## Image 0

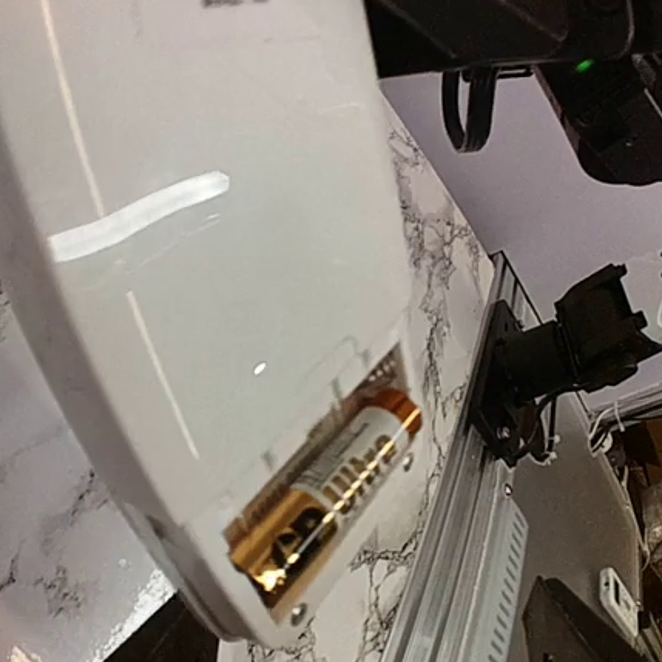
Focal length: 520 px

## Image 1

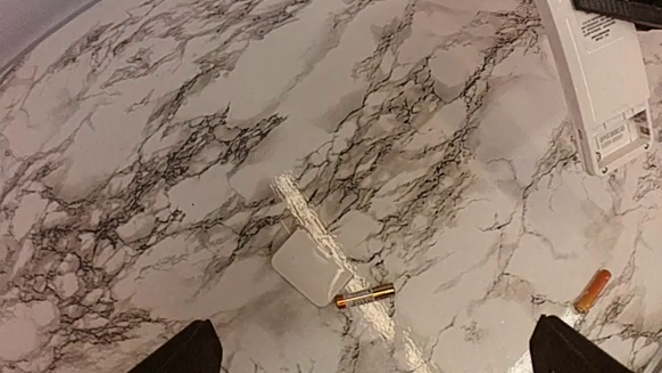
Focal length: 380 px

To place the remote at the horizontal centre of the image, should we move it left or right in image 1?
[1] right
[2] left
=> 2
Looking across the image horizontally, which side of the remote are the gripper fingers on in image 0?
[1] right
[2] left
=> 1
